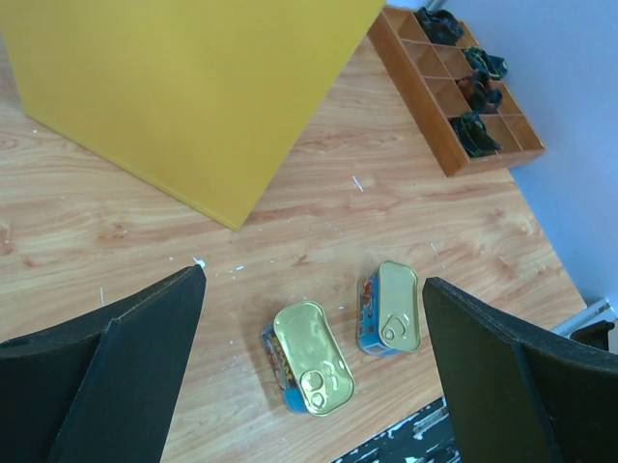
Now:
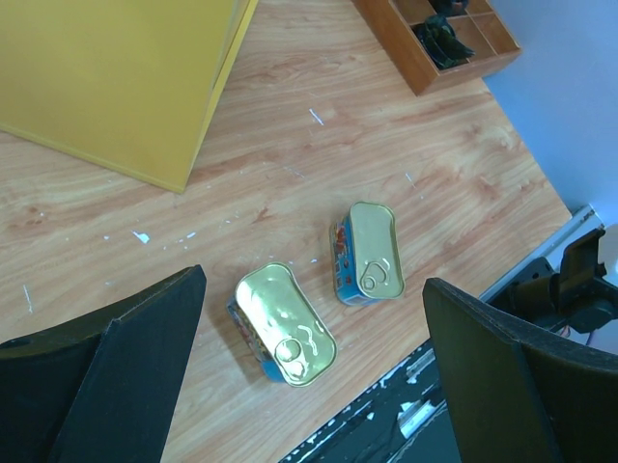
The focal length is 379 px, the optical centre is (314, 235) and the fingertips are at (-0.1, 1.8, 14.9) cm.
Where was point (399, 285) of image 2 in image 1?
[415, 341]
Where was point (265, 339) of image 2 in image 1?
[293, 366]
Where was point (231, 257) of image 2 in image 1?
[270, 292]
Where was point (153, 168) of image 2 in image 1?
[217, 206]
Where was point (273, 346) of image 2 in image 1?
[299, 375]
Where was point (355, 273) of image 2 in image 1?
[378, 323]
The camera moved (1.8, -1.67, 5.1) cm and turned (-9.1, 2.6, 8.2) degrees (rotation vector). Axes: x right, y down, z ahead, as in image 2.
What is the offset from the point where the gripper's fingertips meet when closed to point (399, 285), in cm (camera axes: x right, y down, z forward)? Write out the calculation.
In image 1: (415, 341)
Lens distortion: small
With the camera's turn undone = (415, 341) rotated by (9.1, -2.6, -8.2) degrees = (404, 264)
Parallax in y = 264 − 285 = -21 px
Pixels from centre = 264 − 235 = 29 px
Depth = (focal length × move down − pixels from centre × move ahead) / parallax = (379 × (-1.67) − 29 × 5.1) / (-21) = (-632.93 − 147.9) / (-21) = -780.83 / (-21) = 37.2 cm
Right of the camera = (x − centre x) × depth / focal length = (399 − 314) × 37.2 / 379 = 8.3 cm
Down from the camera = (y − centre y) × depth / focal length = (285 − 235) × 37.2 / 379 = 4.9 cm
Offset = (right, down, depth) − fingertips = (8.3, 4.9, 37.2) − (-0.1, 1.8, 14.9) = (8.4, 3.1, 22.3) cm
Would closing now pinch that exact spot? no
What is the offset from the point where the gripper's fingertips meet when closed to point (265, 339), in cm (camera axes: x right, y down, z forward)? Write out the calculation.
In image 1: (293, 366)
Lens distortion: small
With the camera's turn undone = (293, 366) rotated by (9.1, -2.6, -8.2) degrees = (291, 305)
Parallax in y = 305 − 339 = -34 px
Pixels from centre = 305 − 235 = 70 px
Depth = (focal length × move down − pixels from centre × move ahead) / parallax = (379 × (-1.67) − 70 × 5.1) / (-34) = (-632.93 − 357) / (-34) = -989.93 / (-34) = 29.1 cm
Right of the camera = (x − centre x) × depth / focal length = (265 − 314) × 29.1 / 379 = -3.8 cm
Down from the camera = (y − centre y) × depth / focal length = (339 − 235) × 29.1 / 379 = 8.0 cm
Offset = (right, down, depth) − fingertips = (-3.8, 8.0, 29.1) − (-0.1, 1.8, 14.9) = (-3.7, 6.2, 14.2) cm
Would closing now pinch that exact spot? no
